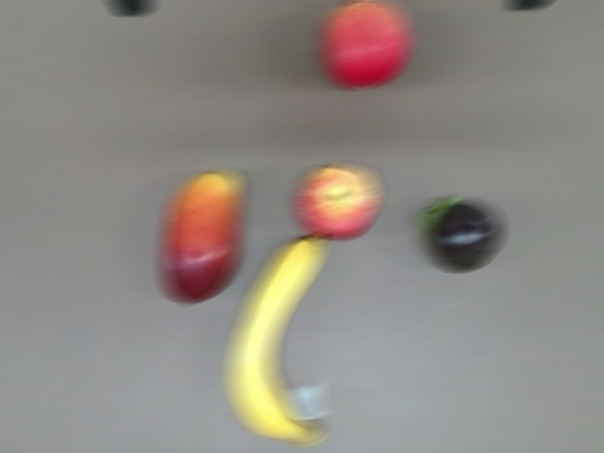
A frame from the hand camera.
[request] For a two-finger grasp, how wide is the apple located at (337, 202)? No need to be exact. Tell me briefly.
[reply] My estimate is 0.06 metres.
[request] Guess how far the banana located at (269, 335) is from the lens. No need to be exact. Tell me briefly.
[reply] Depth: 0.55 metres.
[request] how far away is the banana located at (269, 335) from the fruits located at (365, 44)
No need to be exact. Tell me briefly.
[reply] The distance is about 0.27 metres.
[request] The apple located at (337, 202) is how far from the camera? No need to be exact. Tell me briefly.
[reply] It's 0.53 metres away.
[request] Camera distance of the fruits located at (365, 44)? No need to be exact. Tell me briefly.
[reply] Close to 0.54 metres.
